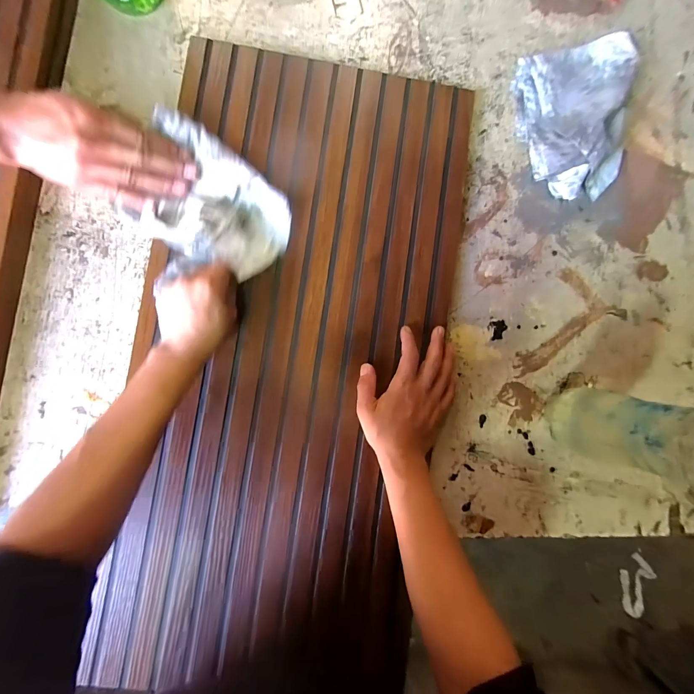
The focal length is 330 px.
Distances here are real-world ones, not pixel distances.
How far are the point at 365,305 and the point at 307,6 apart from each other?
41.5cm

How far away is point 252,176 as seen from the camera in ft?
1.27

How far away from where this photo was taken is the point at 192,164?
1.275 feet

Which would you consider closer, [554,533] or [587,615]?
[554,533]

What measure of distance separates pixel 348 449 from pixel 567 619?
5.296 feet

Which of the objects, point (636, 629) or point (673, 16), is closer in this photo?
point (673, 16)

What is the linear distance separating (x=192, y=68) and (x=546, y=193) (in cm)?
48.4

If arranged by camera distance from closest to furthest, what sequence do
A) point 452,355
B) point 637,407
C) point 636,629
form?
point 637,407 → point 452,355 → point 636,629

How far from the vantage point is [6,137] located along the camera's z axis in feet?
1.10

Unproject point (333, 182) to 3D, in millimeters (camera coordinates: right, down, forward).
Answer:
(-17, -206, 409)

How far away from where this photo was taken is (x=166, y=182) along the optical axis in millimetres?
378

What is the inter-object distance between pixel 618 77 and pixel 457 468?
551mm

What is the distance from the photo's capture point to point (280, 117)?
41.2 centimetres

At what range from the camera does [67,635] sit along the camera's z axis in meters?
0.22

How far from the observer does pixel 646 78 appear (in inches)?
18.02

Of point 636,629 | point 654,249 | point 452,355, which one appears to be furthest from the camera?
point 636,629

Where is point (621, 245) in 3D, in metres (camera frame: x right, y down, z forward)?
(0.371, -0.137, 0.441)

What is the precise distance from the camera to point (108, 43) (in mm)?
420

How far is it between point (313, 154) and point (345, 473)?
397 millimetres

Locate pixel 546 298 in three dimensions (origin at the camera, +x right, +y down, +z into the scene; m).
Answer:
(0.264, -0.064, 0.431)

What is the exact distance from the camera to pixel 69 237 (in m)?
0.40

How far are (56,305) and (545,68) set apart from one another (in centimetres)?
69.5

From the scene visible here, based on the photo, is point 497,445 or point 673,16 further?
point 673,16
